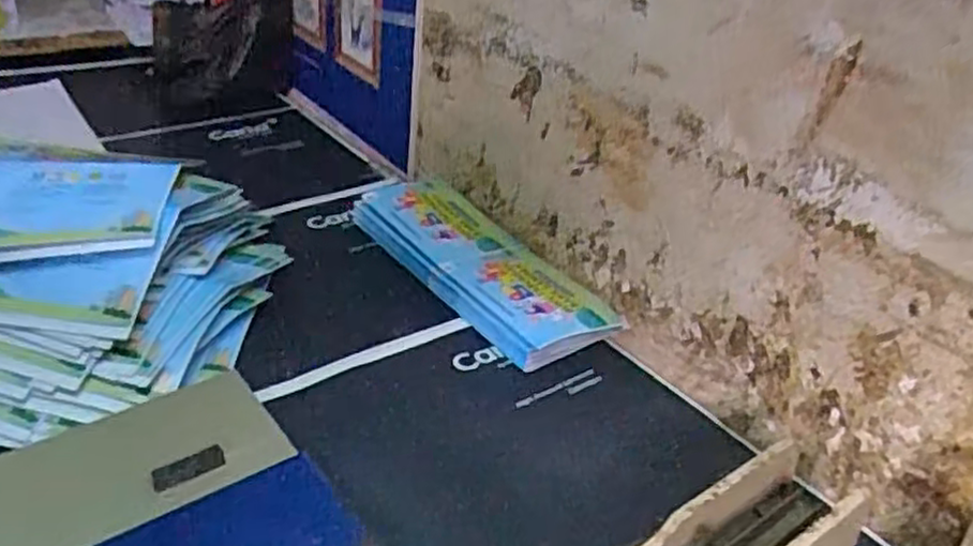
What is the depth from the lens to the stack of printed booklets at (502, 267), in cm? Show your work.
Edges: (390, 185), (578, 350)
Actual size across the view ~ 25.7 cm
Apparent size = sqrt((578 - 390)**2 + (350 - 185)**2) = 250 px
Focal length ~ 780 px
Distance = focal length * actual size / apparent size = 780 * 25.7 / 250 = 80.2 cm
